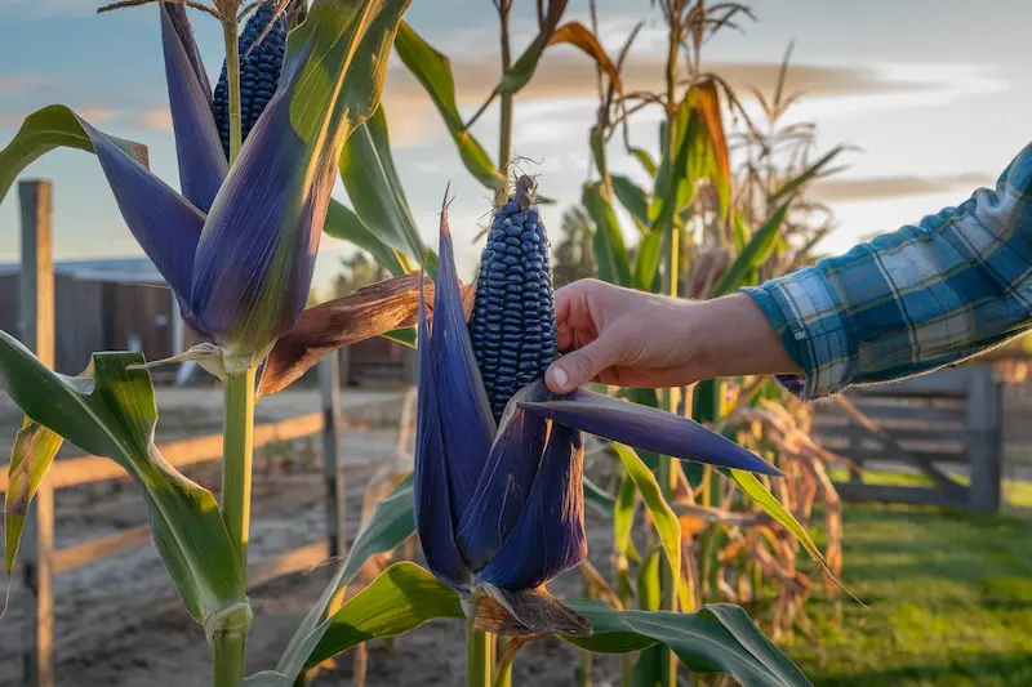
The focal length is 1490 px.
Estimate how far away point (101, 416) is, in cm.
96.2
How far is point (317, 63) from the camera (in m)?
0.90
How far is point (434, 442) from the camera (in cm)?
89.5
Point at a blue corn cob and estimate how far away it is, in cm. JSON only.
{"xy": [514, 299], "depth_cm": 90.1}
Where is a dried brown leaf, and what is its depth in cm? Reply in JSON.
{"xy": [346, 326], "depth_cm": 101.5}
